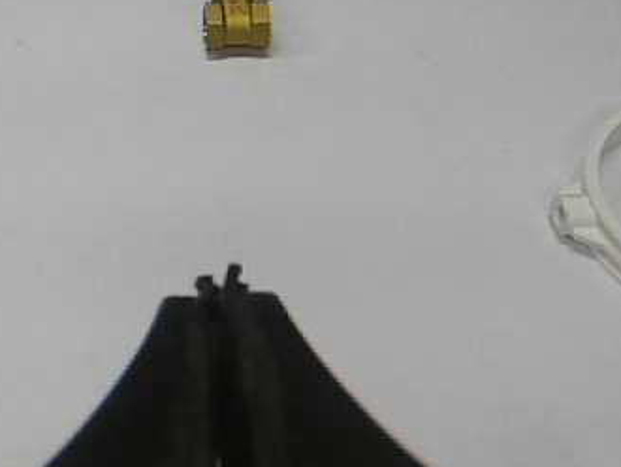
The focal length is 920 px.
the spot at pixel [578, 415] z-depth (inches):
14.7
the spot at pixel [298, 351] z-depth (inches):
4.2
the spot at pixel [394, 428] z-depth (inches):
14.2
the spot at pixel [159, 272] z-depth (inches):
15.4
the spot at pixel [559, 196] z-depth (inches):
16.8
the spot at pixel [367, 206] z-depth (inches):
16.8
